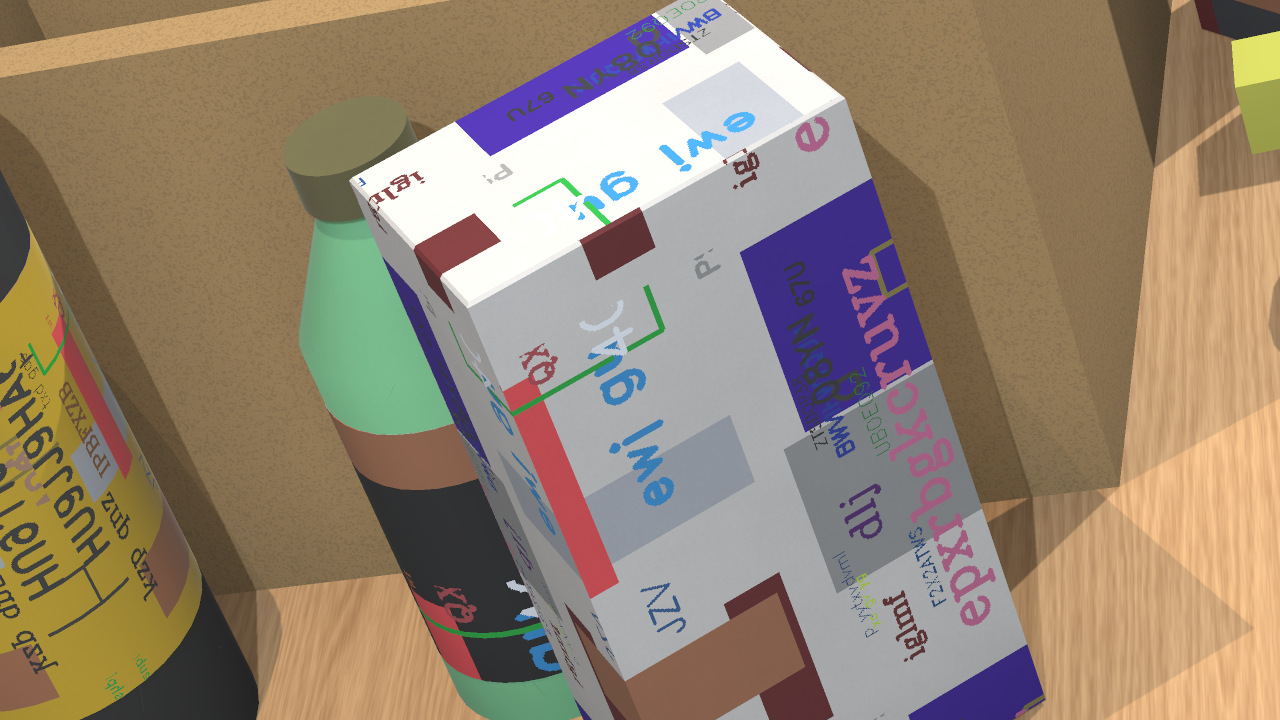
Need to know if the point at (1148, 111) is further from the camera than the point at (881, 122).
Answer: Yes.
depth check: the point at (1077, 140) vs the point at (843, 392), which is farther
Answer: The point at (1077, 140).
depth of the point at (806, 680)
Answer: ~841 millimetres.
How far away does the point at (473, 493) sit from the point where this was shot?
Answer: ~880 millimetres.
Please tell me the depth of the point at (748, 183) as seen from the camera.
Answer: ~774 millimetres.
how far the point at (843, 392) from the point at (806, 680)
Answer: ~72 millimetres.
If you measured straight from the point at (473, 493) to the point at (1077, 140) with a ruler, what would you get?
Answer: ~179 millimetres.
